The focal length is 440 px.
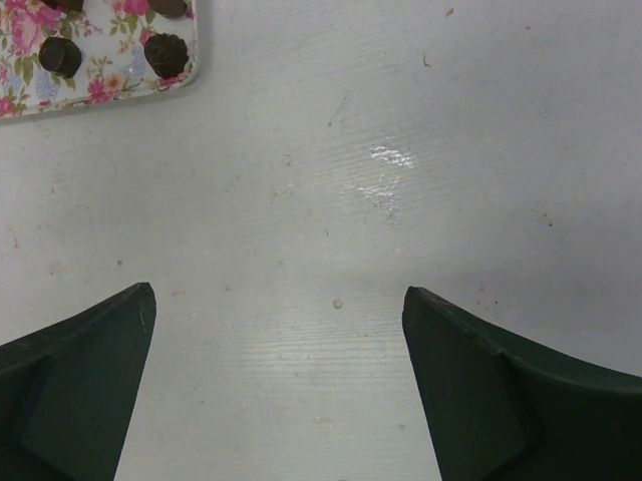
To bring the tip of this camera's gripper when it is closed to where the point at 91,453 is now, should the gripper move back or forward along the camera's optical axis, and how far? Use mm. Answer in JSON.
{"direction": "back", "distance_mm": 52}

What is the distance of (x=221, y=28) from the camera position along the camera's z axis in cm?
28.8

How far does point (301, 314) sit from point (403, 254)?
7.8 cm

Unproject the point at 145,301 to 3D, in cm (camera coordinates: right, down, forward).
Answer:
(-5.6, 1.9, 13.4)

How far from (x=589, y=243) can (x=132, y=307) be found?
233mm

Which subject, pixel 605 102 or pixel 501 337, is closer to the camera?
pixel 501 337

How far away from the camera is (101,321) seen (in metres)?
0.103

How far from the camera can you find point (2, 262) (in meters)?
0.357

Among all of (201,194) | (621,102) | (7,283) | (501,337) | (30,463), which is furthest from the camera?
(7,283)

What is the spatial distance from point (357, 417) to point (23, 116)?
35.0 cm

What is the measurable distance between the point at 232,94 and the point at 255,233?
95 mm

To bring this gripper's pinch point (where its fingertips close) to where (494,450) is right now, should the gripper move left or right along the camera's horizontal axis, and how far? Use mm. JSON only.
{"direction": "right", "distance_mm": 49}

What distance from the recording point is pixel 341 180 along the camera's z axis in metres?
0.275

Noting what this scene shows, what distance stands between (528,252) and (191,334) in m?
0.228

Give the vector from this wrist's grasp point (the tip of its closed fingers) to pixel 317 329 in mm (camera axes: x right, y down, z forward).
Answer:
(12, 40, 139)

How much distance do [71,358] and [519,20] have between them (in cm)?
26.6

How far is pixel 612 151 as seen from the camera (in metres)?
0.238

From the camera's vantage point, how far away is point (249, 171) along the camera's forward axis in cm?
29.1

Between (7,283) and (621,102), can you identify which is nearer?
(621,102)

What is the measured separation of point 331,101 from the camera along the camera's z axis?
27.3 centimetres

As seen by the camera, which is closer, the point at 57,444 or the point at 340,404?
the point at 57,444

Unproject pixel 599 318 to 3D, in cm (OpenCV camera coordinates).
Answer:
(15.0, 4.2, 24.6)

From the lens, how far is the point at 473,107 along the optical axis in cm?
25.3

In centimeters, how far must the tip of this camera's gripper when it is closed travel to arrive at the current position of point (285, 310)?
14.7

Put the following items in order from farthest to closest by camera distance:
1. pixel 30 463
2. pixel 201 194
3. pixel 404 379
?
pixel 201 194 → pixel 404 379 → pixel 30 463

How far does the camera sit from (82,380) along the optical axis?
3.63 inches

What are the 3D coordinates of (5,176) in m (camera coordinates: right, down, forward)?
(-0.269, -0.054, 0.348)
